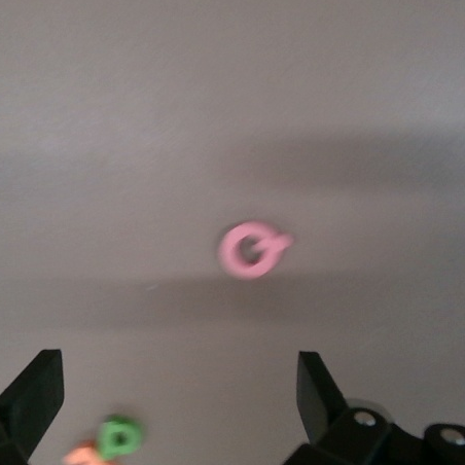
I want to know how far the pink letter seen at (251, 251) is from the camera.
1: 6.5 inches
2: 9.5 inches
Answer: 2: 9.5 inches
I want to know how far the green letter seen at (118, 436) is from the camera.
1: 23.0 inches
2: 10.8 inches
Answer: 2: 10.8 inches
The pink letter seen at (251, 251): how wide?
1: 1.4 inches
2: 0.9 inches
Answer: 1: 1.4 inches
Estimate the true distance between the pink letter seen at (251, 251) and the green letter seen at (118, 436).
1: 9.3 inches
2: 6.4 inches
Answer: 2: 6.4 inches
